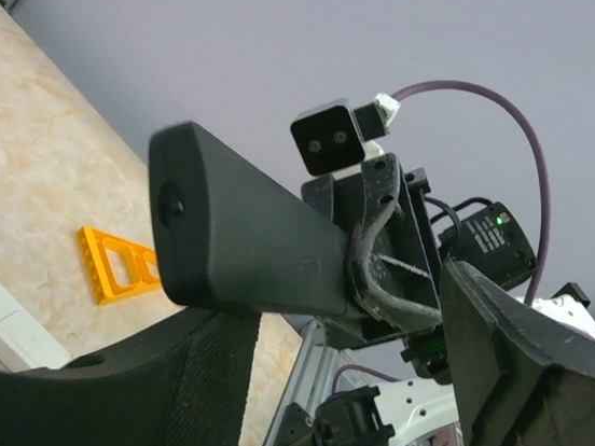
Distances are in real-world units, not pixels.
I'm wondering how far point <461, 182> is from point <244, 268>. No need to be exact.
About 680 millimetres.

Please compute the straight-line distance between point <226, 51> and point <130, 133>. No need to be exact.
About 215 millimetres.

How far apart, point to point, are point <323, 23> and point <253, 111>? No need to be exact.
About 175 millimetres.

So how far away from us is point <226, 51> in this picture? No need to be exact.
About 738 millimetres.

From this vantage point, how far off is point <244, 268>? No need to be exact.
About 102 millimetres.

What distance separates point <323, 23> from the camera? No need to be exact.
About 693 millimetres.

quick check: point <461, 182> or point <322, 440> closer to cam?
Point <322, 440>.

